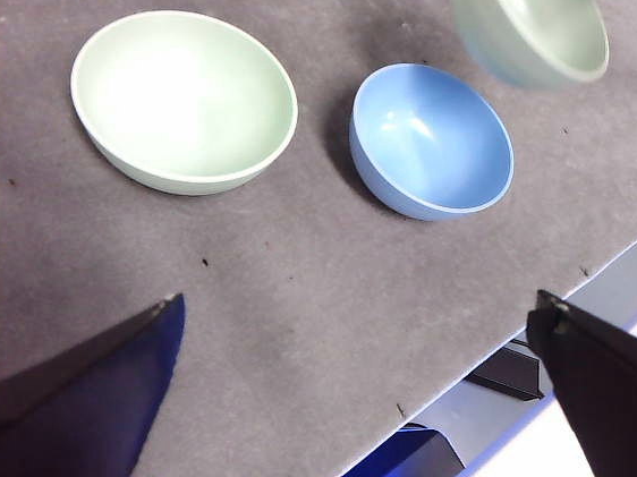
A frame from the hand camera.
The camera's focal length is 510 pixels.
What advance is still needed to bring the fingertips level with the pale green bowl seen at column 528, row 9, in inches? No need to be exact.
13 in
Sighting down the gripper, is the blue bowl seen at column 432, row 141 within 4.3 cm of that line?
Nope
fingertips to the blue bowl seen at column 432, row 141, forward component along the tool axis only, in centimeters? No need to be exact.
33 cm
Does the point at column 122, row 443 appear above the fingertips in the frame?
Nope
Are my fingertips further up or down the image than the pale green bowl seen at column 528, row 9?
Down
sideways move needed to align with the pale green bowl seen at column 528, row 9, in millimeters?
Right by 139 mm
